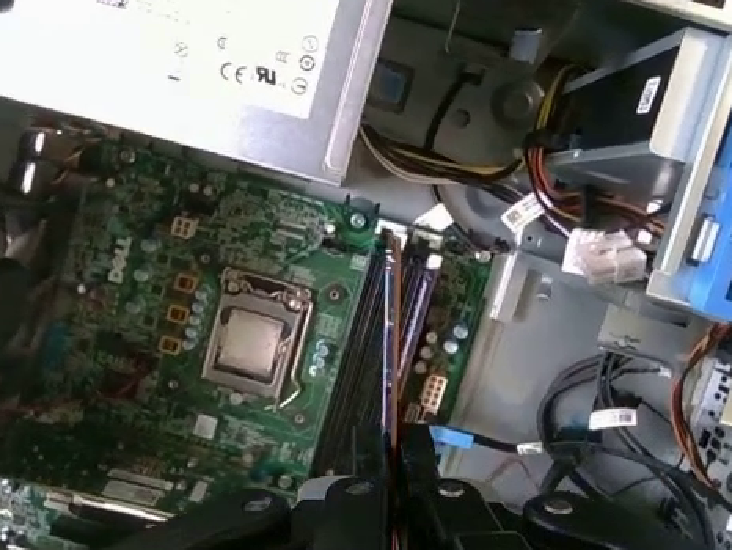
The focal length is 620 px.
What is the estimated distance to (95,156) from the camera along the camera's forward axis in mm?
326

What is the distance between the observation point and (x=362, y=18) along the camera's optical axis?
193 millimetres

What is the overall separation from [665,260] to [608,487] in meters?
0.23

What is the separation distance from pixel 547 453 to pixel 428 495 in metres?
0.26

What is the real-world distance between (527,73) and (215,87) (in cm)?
21.2

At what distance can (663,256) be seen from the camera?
201 mm

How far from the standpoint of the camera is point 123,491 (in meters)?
0.29

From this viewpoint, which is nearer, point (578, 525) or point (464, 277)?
point (578, 525)

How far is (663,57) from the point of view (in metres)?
0.21

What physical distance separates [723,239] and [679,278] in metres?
0.02

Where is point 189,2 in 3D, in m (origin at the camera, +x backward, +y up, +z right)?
(-0.190, 0.086, -0.056)

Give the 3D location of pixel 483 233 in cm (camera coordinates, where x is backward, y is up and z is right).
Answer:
(-35.7, 2.4, 6.7)

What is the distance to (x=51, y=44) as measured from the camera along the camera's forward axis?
191 mm

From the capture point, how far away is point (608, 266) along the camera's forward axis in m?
0.23

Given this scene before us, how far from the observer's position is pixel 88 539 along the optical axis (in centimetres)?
35.9

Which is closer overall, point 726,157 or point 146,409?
point 726,157

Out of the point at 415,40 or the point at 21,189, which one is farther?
the point at 415,40
